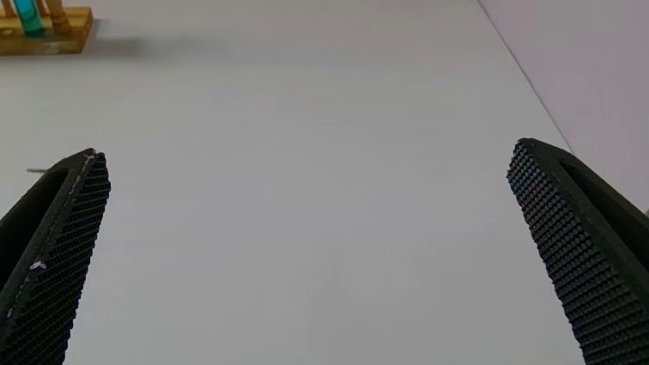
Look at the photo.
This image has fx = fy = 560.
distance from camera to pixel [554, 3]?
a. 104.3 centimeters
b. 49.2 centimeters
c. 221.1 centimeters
b

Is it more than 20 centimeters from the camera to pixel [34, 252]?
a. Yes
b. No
b

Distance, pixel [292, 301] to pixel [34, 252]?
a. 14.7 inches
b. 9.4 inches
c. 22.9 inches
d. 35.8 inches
b

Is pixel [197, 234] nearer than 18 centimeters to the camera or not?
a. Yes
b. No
b

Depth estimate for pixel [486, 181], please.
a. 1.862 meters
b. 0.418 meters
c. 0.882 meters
b

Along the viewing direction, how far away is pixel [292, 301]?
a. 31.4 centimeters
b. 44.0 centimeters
a

